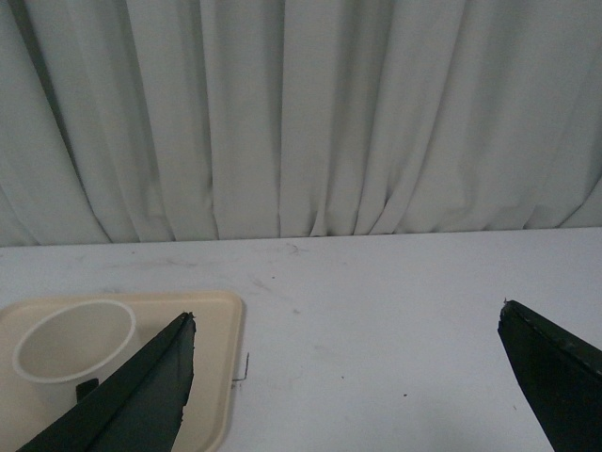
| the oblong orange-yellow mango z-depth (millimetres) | not visible |
| pixel (377, 377) rearward offset from pixel (481, 430) (millimetres) | 52 |
| camera depth of pixel (443, 147) (millimetres) | 530 |
| mug in view | yes |
